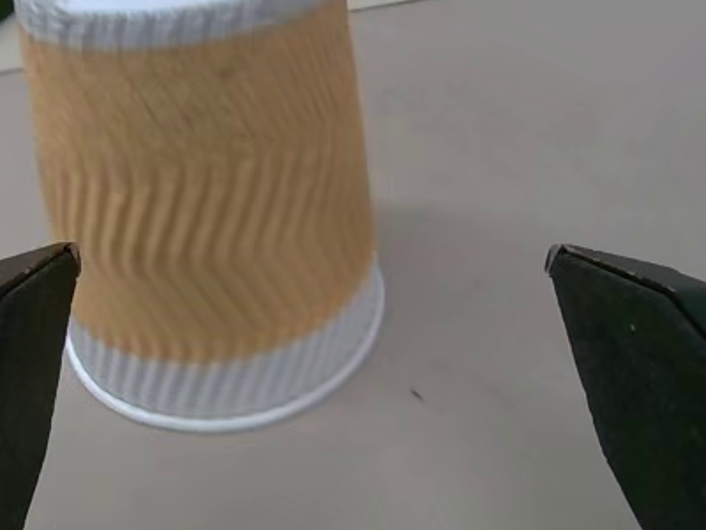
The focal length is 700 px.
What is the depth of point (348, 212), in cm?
15.2
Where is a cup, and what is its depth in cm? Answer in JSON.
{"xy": [198, 161], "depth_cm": 12.9}
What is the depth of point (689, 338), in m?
0.072
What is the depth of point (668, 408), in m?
0.075
